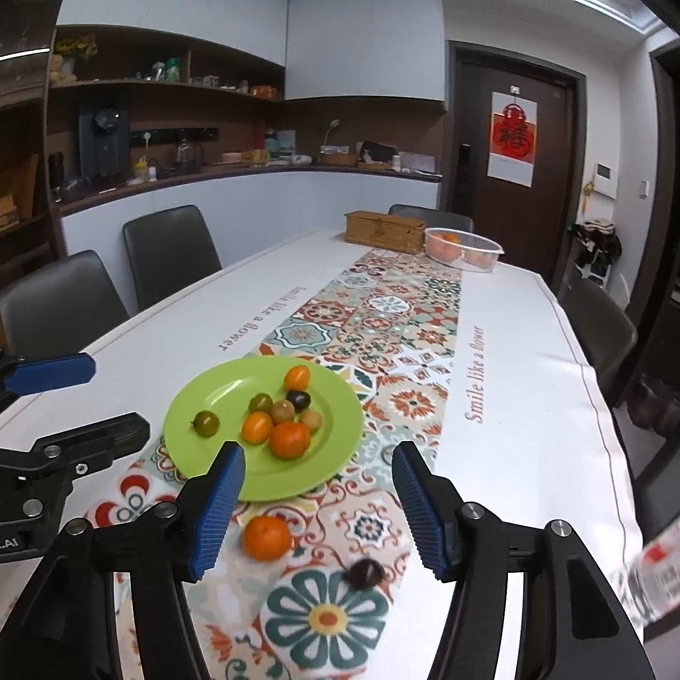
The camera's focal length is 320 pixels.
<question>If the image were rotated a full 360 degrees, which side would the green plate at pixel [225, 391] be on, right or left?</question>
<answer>left</answer>
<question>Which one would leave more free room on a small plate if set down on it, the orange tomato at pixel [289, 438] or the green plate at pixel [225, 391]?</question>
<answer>the orange tomato</answer>
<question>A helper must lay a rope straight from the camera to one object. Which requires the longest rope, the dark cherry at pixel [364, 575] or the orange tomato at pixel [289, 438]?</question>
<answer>the orange tomato</answer>
